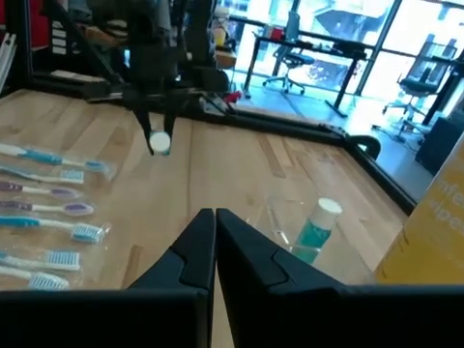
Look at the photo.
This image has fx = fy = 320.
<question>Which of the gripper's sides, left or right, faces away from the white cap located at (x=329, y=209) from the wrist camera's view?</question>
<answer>Left</answer>
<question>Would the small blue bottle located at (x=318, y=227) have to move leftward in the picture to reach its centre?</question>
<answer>Yes</answer>
